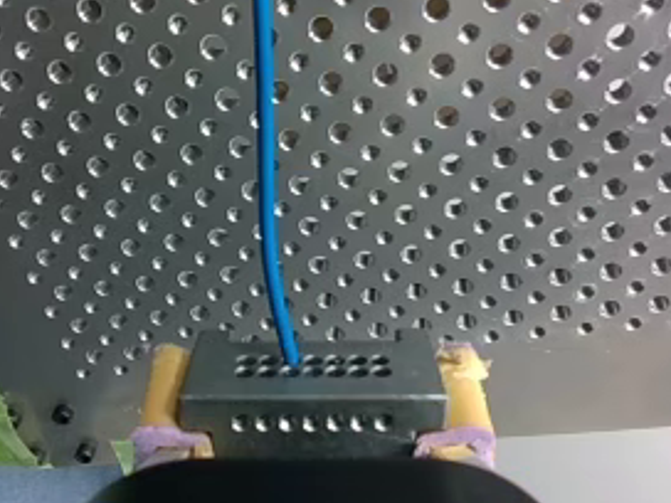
(1) Let me know the depth of pixel <294, 151>. Answer in cm.
Solution: It's roughly 29.1 centimetres from the lens.
(2) Measure pixel <43, 208> to pixel <294, 151>, straight line. Answer in cm.
Solution: roughly 11.2 centimetres
(3) Tell me the distance from the viewpoint to pixel <43, 208>. Answer in cm.
Solution: It's roughly 31.1 centimetres from the lens.
(4) distance pixel <309, 89> and pixel <593, 208>
Answer in cm.
Solution: About 12.3 centimetres.
(5) What distance is pixel <309, 89> from the camera at? Answer in cm.
Solution: The depth is 27.7 centimetres.
(6) Let me know the depth of pixel <546, 223>. Answer in cm.
Solution: Around 30.6 centimetres.
(7) Please tell me the depth of pixel <543, 240> as seen from the camera. Answer in cm.
Solution: Maybe 31.0 centimetres.
